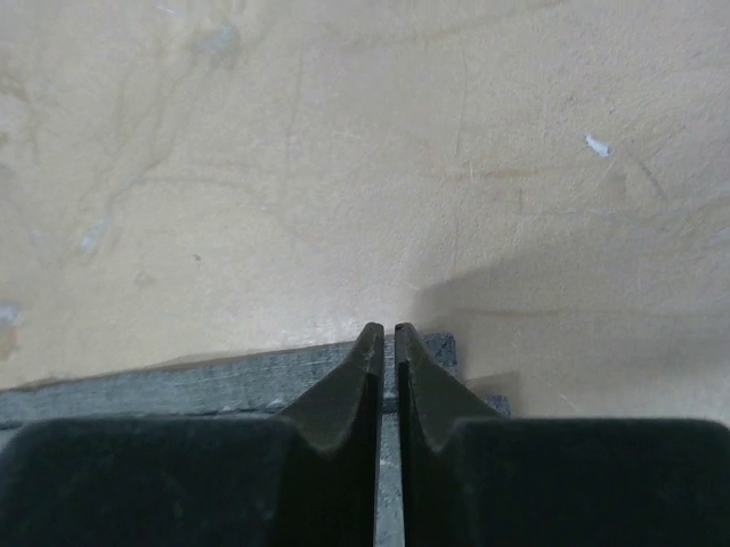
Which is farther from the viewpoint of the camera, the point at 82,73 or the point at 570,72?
the point at 82,73

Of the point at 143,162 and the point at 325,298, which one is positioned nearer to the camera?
the point at 325,298

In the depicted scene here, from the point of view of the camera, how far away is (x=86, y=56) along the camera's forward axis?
20.2 centimetres

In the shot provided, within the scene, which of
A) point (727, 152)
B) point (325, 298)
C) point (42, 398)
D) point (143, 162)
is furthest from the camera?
point (42, 398)

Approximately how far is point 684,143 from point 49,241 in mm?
242

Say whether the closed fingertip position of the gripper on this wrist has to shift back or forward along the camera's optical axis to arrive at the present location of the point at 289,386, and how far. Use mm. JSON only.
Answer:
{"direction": "forward", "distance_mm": 35}

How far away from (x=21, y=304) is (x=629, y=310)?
24.9cm

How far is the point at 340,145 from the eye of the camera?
169mm

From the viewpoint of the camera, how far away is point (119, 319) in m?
0.211

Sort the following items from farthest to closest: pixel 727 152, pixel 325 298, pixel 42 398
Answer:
pixel 42 398 > pixel 325 298 > pixel 727 152

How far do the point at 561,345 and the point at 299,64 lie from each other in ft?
0.419

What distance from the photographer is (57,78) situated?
0.208 m

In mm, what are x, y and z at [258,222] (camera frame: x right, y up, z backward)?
(-38, 18, -183)

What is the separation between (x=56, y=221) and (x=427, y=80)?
166mm

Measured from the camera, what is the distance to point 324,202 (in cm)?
17.3

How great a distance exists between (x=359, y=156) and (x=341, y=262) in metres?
0.037

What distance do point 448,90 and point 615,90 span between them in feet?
0.160

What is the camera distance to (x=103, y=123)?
202 mm

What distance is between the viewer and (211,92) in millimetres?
184

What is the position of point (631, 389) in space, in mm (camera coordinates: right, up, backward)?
(81, -35, -145)

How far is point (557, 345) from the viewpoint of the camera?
0.152 meters

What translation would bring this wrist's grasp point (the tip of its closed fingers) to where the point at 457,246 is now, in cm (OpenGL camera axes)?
(2.3, 2.6, -1.0)

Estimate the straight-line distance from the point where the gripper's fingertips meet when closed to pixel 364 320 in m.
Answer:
0.025

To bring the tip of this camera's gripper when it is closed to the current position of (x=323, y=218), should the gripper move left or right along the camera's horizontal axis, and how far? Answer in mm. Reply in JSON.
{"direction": "left", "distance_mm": 21}

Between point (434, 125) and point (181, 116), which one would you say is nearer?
point (434, 125)

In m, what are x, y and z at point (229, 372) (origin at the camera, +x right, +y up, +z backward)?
(-0.052, -0.038, -0.194)

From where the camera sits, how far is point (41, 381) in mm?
231
